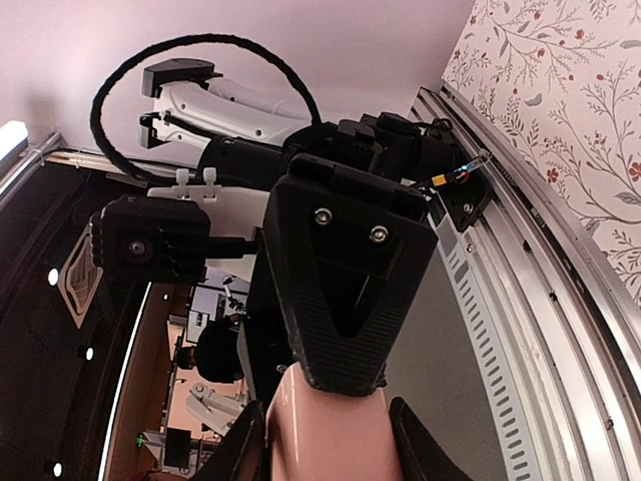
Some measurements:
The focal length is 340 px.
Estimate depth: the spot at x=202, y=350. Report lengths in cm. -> Around 242.2 centimetres.
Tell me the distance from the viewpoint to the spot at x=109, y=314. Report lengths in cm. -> The spot at x=109, y=314 sits about 374.9 centimetres away.
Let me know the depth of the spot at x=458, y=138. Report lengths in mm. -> Its depth is about 430 millimetres.
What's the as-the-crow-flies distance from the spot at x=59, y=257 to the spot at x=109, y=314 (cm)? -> roughly 119.6 centimetres
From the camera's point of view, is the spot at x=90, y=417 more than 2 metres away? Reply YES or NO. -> YES
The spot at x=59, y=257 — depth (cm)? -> I'd say 284.2 centimetres.
